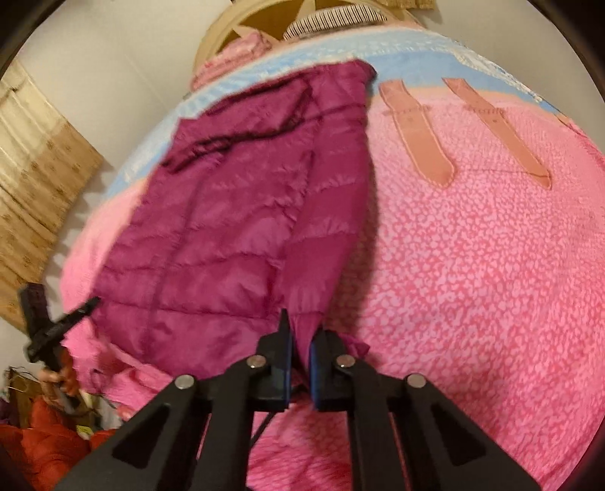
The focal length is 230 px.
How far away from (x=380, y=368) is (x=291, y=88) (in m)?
0.40

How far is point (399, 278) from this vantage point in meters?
0.14

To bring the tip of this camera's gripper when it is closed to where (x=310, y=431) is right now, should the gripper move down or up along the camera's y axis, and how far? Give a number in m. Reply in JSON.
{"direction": "down", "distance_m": 0.076}

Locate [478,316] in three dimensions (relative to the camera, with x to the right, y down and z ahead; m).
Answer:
(0.109, 0.035, 0.104)

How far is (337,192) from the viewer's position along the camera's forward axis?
0.540 feet

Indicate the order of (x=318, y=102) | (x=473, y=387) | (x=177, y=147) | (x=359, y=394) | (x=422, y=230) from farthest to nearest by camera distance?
1. (x=177, y=147)
2. (x=318, y=102)
3. (x=422, y=230)
4. (x=473, y=387)
5. (x=359, y=394)

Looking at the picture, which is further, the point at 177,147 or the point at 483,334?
the point at 177,147

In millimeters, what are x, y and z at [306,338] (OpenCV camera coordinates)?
(5, 36, 99)

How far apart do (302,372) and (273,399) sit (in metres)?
0.03

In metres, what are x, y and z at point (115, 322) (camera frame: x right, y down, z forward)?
(-0.227, 0.081, 0.217)

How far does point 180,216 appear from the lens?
0.27m

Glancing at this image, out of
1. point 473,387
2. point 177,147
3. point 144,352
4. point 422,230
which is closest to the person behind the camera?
point 473,387

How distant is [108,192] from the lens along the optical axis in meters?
0.78

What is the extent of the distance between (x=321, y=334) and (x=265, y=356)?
0.091ft

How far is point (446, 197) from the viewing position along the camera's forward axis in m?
0.15

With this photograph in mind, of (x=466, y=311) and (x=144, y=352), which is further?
(x=144, y=352)

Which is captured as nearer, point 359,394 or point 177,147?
point 359,394

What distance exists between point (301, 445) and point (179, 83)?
2.57m

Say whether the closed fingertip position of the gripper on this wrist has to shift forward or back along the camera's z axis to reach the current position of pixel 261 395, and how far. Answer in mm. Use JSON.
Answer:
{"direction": "back", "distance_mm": 62}

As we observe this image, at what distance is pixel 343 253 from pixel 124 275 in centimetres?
29.4

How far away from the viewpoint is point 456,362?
10.0 cm

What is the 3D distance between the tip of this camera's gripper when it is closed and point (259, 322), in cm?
4.2

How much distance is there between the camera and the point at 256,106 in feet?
1.04

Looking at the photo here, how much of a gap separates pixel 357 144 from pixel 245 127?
0.604 feet

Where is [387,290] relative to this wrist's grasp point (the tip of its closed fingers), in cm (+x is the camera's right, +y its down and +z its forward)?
(5.7, -1.5, 1.0)

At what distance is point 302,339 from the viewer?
10.0 cm

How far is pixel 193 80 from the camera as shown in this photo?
46.10 inches
